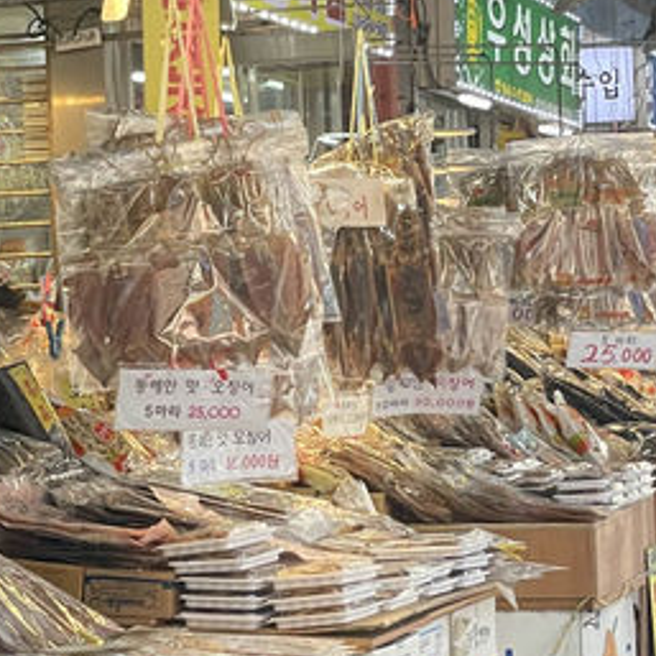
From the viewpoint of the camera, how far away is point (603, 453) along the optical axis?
9164 millimetres

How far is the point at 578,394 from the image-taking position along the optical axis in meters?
10.8

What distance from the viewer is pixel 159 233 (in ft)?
16.9

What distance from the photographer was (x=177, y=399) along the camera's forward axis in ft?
16.9

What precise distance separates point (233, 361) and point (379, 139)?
1767 millimetres

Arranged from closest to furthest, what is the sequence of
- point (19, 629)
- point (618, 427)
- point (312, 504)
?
point (19, 629), point (312, 504), point (618, 427)

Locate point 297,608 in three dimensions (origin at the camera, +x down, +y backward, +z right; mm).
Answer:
(687, -5587, -76)

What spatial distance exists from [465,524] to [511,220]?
1.60m

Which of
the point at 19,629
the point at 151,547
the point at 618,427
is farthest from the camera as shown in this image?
the point at 618,427

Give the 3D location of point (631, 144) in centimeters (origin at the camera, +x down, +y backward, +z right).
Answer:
(-69, -862, 114)

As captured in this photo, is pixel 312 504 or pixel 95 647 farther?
pixel 312 504

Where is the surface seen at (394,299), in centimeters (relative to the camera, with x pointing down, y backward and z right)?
(-8, -650, 19)

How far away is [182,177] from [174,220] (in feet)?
0.36

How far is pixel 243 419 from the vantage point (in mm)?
5145

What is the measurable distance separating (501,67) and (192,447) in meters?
13.9

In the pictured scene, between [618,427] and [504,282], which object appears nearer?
[504,282]

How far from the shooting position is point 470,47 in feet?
51.7

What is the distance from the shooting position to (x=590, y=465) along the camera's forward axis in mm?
8606

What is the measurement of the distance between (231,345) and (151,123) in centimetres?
74

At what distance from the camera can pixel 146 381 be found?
5.16 meters

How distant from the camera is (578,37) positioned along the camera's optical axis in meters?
22.8

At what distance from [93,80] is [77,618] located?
809 centimetres
